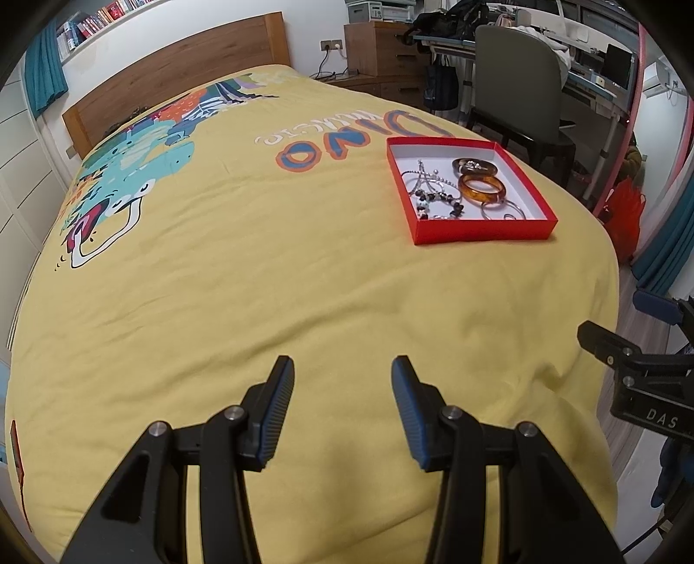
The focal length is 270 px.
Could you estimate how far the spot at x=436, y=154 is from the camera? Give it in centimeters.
Around 38.5 centimeters.
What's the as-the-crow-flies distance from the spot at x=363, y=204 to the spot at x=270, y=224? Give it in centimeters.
Around 12.2 centimeters.
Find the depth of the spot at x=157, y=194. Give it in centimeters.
Around 42.0 centimeters.
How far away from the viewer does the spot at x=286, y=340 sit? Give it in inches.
Around 9.1 inches.
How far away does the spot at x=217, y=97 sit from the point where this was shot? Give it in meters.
Around 0.922 meters.
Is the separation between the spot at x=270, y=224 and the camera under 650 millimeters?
Yes.
